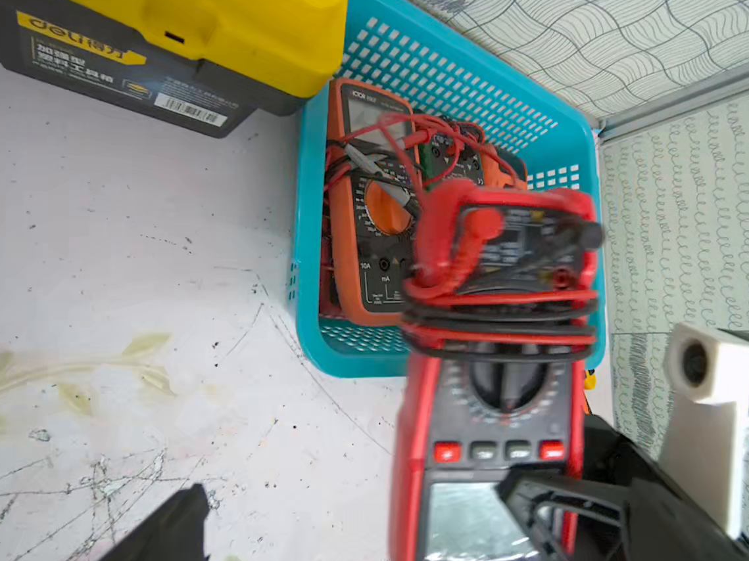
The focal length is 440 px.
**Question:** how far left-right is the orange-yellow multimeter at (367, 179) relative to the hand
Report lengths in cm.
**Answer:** 4 cm left

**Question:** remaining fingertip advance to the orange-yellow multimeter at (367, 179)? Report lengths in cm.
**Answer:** 25 cm

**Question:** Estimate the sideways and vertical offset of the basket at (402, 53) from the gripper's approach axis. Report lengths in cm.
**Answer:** 1 cm left, 7 cm up

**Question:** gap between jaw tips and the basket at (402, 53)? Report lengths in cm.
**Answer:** 35 cm

